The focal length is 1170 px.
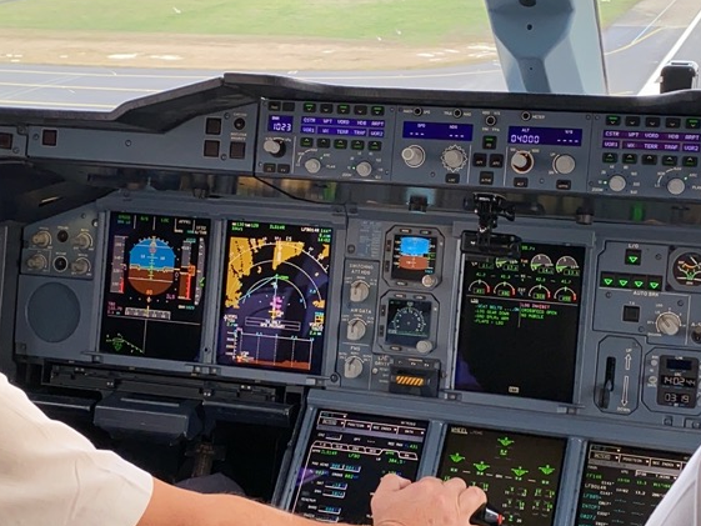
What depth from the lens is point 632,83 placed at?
3.44m

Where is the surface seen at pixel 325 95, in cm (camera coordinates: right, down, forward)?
(-6, -43, 298)

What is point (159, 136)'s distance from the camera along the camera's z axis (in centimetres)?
310

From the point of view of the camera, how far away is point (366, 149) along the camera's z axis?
2969mm

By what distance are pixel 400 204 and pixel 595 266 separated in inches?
21.5

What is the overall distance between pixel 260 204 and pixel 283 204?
0.07 meters

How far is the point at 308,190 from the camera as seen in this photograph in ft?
10.3

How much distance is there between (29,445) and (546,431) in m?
2.02

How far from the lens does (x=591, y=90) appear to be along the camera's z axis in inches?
136

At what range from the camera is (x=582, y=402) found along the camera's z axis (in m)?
3.04

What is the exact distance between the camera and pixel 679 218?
292cm

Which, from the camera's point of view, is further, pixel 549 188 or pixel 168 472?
pixel 168 472

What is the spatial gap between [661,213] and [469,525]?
1419 millimetres

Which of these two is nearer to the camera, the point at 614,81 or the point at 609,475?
the point at 609,475

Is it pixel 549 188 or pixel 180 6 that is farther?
pixel 180 6

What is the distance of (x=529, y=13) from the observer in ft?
10.5

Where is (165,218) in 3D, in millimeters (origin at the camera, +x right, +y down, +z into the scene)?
(-531, -129, 3374)

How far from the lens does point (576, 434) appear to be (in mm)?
3034

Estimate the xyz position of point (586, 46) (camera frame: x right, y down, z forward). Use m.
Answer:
(0.67, -0.61, 3.31)

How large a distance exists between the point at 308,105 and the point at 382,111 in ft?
0.65

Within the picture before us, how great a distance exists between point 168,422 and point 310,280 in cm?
56
